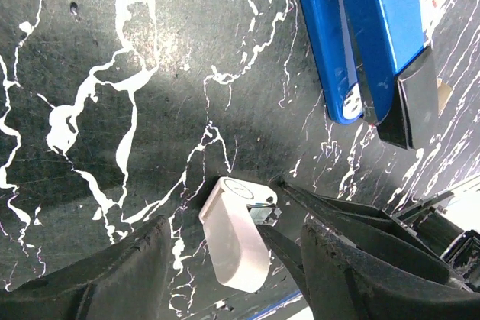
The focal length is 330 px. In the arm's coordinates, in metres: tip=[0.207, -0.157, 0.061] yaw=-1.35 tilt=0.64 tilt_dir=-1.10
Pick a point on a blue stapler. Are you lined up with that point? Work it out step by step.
Blue stapler: pixel (370, 43)
Spot straight below the gripper: (182, 168)
Error right in the picture: about 0.086 m
Error up in the picture: about 0.061 m
Picture right, in the arm's axes = (cos(yaw), sin(yaw)) = (cos(-1.35), sin(-1.35)) = (0.219, -0.976)
Picture up, in the arm's axes = (-sin(yaw), cos(yaw)) = (0.976, 0.219)
Move = error right * picture right + error up * picture up = 0.086 * (0.219, -0.976) + 0.061 * (0.976, 0.219) = (0.078, -0.071) m
New position = tip + move = (0.207, -0.157) + (0.078, -0.071) = (0.285, -0.228) m
Length of the move = sqrt(0.078^2 + (-0.071)^2) = 0.105 m
Lined up (within 0.02 m)? 0.105 >= 0.02, so no
